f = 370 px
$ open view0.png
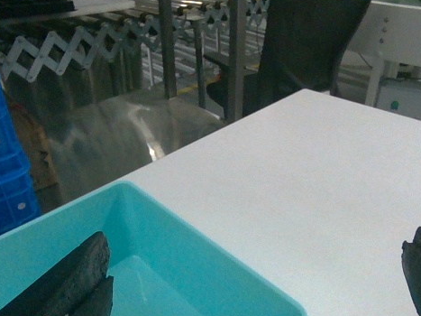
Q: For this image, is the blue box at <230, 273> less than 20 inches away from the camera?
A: yes
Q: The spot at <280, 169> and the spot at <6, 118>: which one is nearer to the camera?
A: the spot at <6, 118>
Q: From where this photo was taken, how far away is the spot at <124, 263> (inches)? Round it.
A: 17 inches
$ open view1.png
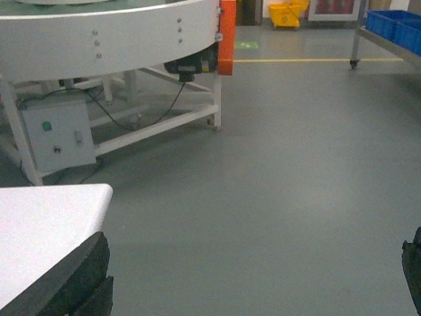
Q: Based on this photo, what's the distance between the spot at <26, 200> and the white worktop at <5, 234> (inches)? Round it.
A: 3 inches
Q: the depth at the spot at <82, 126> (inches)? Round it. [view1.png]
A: 65 inches
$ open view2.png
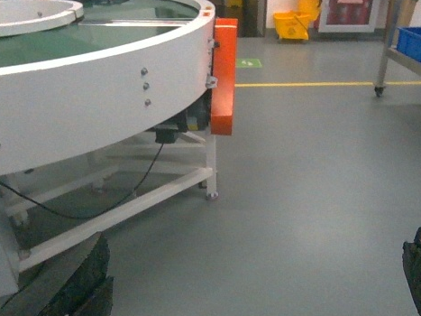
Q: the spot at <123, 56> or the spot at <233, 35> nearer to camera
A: the spot at <123, 56>
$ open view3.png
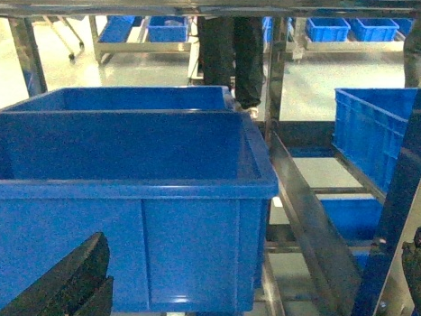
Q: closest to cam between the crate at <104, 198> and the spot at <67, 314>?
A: the spot at <67, 314>
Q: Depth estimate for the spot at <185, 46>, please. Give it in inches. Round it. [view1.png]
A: 67 inches
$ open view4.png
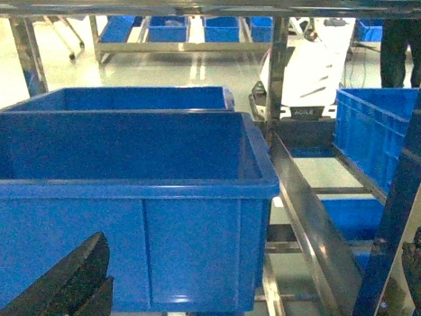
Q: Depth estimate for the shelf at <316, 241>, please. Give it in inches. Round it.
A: 22 inches
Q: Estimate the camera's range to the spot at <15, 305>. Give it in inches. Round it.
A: 3 inches
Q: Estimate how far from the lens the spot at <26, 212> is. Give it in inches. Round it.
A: 15 inches
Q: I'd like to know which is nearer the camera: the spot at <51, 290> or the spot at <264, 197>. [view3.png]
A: the spot at <51, 290>
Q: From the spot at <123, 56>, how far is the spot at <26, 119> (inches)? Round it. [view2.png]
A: 11 inches
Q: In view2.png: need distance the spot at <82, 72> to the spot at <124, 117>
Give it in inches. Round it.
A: 7 inches
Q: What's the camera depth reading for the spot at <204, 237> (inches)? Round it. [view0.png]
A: 12 inches
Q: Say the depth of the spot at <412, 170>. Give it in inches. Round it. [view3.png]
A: 11 inches
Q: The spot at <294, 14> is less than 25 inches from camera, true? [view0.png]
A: no
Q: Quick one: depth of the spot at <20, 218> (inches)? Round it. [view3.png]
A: 15 inches
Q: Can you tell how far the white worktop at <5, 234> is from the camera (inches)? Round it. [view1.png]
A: 19 inches
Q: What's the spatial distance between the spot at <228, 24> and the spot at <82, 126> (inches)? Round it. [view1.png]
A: 38 inches
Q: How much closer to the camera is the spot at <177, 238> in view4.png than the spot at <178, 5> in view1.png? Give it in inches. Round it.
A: 47 inches
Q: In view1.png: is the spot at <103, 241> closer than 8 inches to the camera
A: yes
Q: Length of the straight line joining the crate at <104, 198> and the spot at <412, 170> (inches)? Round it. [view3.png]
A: 11 inches
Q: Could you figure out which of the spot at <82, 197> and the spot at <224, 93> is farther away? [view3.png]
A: the spot at <224, 93>
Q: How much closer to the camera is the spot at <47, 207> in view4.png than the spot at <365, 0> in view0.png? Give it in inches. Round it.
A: 34 inches
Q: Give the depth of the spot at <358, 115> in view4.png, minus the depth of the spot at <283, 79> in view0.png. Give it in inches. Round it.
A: -18 inches
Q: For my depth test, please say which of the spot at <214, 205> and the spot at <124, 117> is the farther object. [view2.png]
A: the spot at <214, 205>
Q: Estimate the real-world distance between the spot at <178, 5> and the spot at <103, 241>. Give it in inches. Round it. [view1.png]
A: 65 inches
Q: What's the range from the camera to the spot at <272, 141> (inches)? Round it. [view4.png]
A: 40 inches
